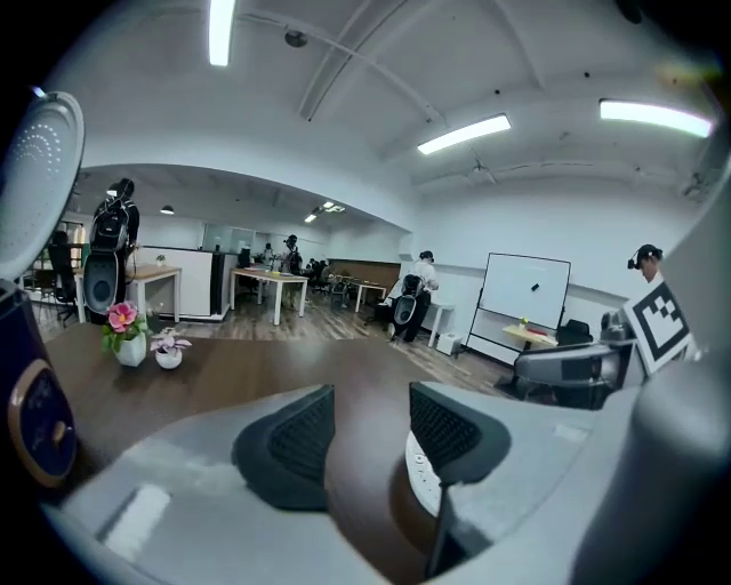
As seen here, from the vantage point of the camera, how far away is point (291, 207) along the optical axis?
15.100 ft

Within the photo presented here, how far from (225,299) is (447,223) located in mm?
4082

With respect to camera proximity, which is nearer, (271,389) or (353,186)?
(271,389)

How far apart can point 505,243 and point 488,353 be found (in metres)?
1.74

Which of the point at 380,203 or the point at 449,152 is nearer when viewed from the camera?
the point at 449,152

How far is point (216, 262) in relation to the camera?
1.82 meters

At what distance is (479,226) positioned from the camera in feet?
8.26

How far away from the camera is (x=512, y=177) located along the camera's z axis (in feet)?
6.39

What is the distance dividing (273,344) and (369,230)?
493.1 centimetres

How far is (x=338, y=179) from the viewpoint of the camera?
2.46 meters

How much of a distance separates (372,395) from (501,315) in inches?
105.55

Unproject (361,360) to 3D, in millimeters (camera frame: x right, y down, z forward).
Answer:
(-34, 193, 519)

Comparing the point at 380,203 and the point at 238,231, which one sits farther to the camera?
the point at 238,231

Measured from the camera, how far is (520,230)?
2.00 meters

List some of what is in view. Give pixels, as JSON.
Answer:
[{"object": "cooker", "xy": [29, 424]}]

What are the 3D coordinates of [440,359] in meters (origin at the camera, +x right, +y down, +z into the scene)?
(0.986, 0.879, 2.328)

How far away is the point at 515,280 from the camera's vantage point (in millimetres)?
2009

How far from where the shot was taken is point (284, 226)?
4659 millimetres
